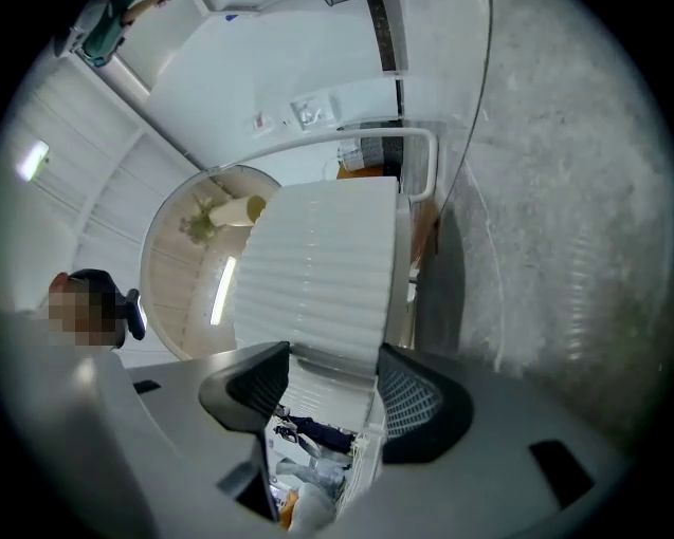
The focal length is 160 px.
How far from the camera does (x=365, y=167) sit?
3.490 ft

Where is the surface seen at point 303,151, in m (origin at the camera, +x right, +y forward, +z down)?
(-0.379, 1.540, -1.328)

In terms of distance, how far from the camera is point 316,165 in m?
1.708

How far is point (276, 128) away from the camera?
3.482 feet

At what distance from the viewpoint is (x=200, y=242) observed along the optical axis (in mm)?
502

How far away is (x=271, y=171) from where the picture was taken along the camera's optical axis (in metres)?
1.907

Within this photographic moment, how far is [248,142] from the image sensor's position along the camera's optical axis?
1443 mm

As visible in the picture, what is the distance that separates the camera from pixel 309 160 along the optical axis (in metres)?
1.649

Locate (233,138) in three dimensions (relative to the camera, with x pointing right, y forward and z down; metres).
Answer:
(-1.237, 1.388, -1.564)

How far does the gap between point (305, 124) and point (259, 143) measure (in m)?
0.883

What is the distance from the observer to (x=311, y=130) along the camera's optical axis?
1019mm

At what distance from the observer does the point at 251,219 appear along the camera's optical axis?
42.1 cm

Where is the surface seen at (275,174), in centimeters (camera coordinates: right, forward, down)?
(-85.7, 196.6, -132.6)

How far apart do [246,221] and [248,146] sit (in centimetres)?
191.2
